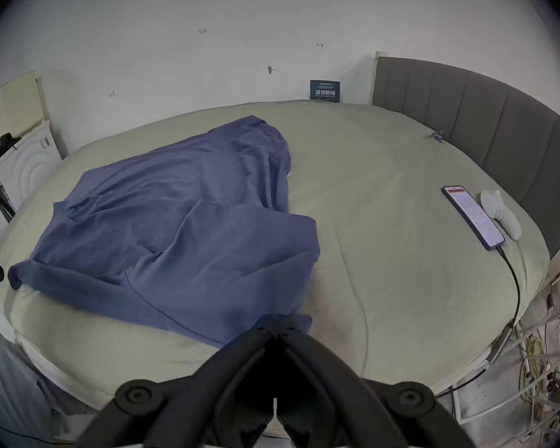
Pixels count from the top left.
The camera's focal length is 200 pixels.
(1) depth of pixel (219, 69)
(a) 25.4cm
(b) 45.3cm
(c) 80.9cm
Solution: (c) 80.9cm
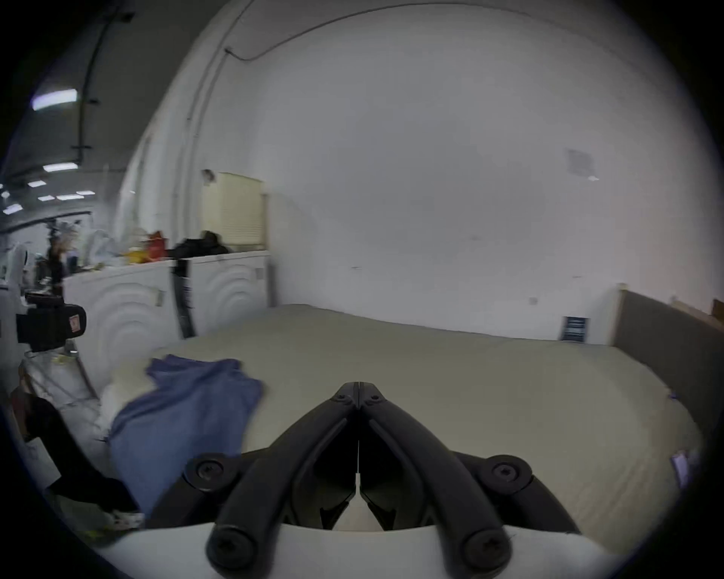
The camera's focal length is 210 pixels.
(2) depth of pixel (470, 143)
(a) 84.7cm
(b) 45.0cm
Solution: (a) 84.7cm
